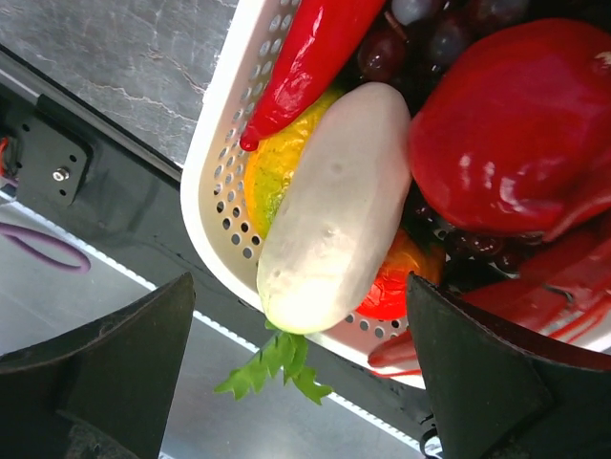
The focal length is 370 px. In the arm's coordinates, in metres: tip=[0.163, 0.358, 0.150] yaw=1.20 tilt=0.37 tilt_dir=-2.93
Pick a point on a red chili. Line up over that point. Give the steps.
Red chili: pixel (304, 61)
Going straight down, the gripper lands at: (307, 257)
Gap right in the picture ~ -0.007 m
Gap up in the picture ~ 0.074 m
Picture right, in the arm's axes = (cos(yaw), sin(yaw)) = (cos(1.20), sin(1.20)) = (0.362, 0.932)
Picture up, in the arm's axes = (-sin(yaw), cos(yaw)) = (-0.932, 0.362)
Move = gap right * picture right + gap up * picture up = -0.007 * (0.362, 0.932) + 0.074 * (-0.932, 0.362) = (-0.072, 0.020) m
Goal = tip + move = (0.163, 0.358) + (-0.072, 0.020) = (0.091, 0.378) m
Distance to move = sqrt((-0.072)**2 + 0.020**2) = 0.075 m
Lined up before the move (within 0.02 m)? 0.075 >= 0.02, so no
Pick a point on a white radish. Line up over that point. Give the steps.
White radish: pixel (329, 206)
Going straight down, the gripper lands at: (307, 257)
Gap right in the picture ~ 0.008 m
Gap up in the picture ~ 0.023 m
Picture right, in the arm's axes = (cos(yaw), sin(yaw)) = (cos(1.20), sin(1.20)) = (0.362, 0.932)
Picture up, in the arm's axes = (-sin(yaw), cos(yaw)) = (-0.932, 0.362)
Move = gap right * picture right + gap up * picture up = 0.008 * (0.362, 0.932) + 0.023 * (-0.932, 0.362) = (-0.019, 0.016) m
Goal = tip + move = (0.163, 0.358) + (-0.019, 0.016) = (0.144, 0.374) m
Distance to move = sqrt((-0.019)**2 + 0.016**2) = 0.025 m
Lined up before the move (within 0.02 m)? 0.025 >= 0.02, so no
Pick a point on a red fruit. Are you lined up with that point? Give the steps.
Red fruit: pixel (511, 120)
Going straight down, the gripper lands at: (307, 257)
Gap right in the picture ~ 0.065 m
Gap up in the picture ~ 0.066 m
Picture right, in the arm's axes = (cos(yaw), sin(yaw)) = (cos(1.20), sin(1.20)) = (0.362, 0.932)
Picture up, in the arm's axes = (-sin(yaw), cos(yaw)) = (-0.932, 0.362)
Move = gap right * picture right + gap up * picture up = 0.065 * (0.362, 0.932) + 0.066 * (-0.932, 0.362) = (-0.038, 0.084) m
Goal = tip + move = (0.163, 0.358) + (-0.038, 0.084) = (0.125, 0.442) m
Distance to move = sqrt((-0.038)**2 + 0.084**2) = 0.092 m
Lined up (within 0.02 m)? 0.092 >= 0.02, so no
